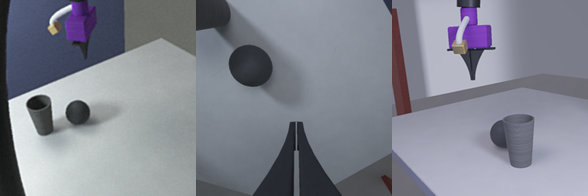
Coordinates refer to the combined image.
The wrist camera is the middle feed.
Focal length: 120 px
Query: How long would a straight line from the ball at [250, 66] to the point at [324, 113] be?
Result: 223 mm
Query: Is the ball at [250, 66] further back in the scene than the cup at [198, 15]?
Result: yes
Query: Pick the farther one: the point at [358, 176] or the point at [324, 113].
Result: the point at [358, 176]
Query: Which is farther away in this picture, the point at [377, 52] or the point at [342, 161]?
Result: the point at [342, 161]
